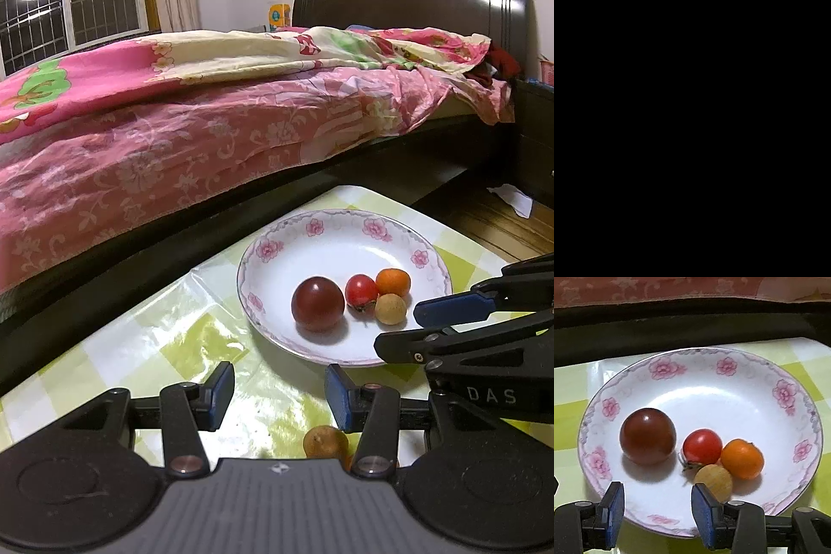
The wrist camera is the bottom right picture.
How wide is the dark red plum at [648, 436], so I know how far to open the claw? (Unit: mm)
My estimate is 41 millimeters.
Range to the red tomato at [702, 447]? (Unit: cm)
Roughly 21.7 centimeters from the viewpoint.
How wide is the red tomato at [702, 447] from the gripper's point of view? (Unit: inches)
It measures about 1.1 inches.
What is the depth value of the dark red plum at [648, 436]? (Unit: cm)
Estimated at 21.8 centimeters.
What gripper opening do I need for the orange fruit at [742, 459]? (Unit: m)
0.031 meters
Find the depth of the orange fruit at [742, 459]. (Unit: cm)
It's 20.1 centimeters away.
